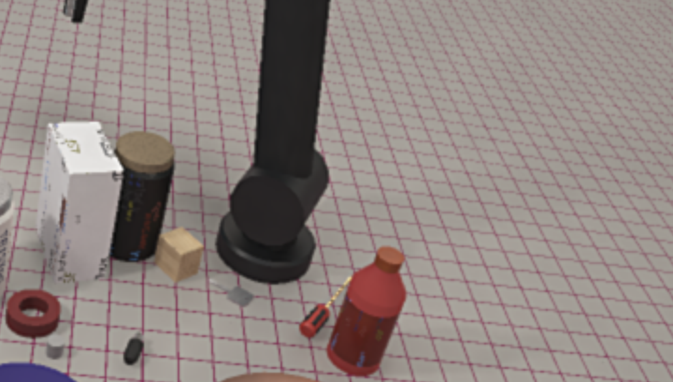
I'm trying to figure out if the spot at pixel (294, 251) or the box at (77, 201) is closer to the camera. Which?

the box at (77, 201)

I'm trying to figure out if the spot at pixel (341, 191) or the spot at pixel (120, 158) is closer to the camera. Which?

the spot at pixel (120, 158)

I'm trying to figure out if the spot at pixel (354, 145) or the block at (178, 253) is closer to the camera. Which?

the block at (178, 253)

